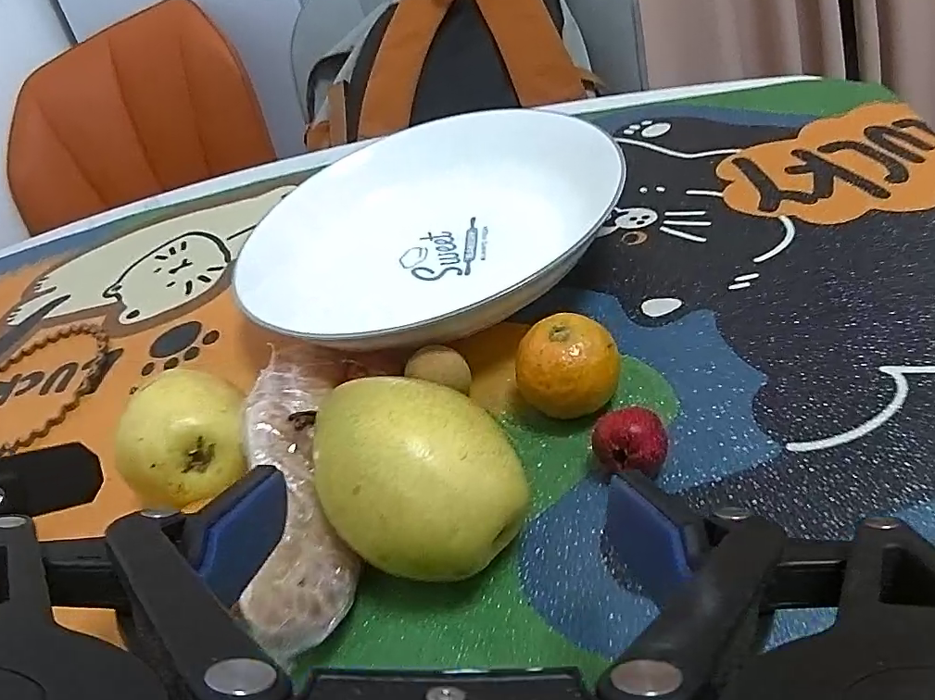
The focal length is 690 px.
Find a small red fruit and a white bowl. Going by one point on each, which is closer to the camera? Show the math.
Small red fruit: pixel (628, 438), depth ≈ 21.2 cm
White bowl: pixel (423, 238), depth ≈ 37.9 cm
Compare the depths: 21.2 < 37.9
Closer to the camera: small red fruit
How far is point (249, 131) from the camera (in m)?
1.06
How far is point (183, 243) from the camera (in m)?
0.50
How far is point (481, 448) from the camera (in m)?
0.20
